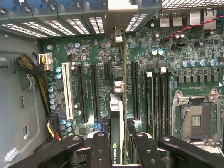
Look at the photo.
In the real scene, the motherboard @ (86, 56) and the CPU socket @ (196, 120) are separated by 20 cm, point to point.
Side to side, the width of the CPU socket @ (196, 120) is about 8 cm.
